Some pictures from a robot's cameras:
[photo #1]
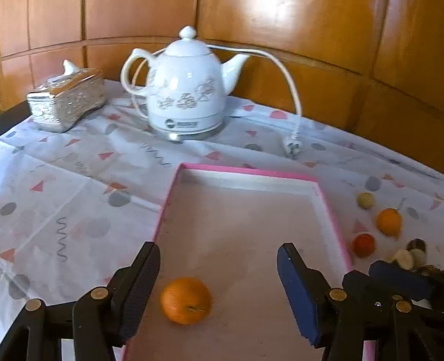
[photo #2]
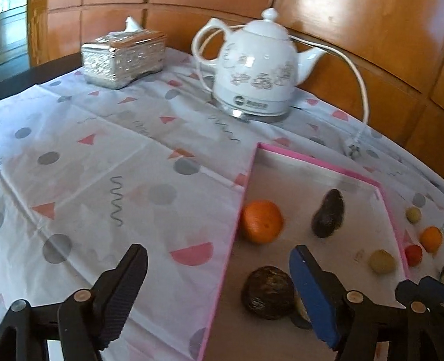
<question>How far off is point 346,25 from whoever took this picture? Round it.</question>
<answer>36 cm</answer>
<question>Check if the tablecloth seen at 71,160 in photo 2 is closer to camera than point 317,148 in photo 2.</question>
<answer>Yes</answer>
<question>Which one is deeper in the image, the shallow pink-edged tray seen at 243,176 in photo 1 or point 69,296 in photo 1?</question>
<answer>The shallow pink-edged tray seen at 243,176 in photo 1</answer>
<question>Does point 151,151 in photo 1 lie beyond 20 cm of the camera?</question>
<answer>Yes</answer>
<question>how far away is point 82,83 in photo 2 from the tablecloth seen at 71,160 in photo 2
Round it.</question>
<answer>29 cm</answer>
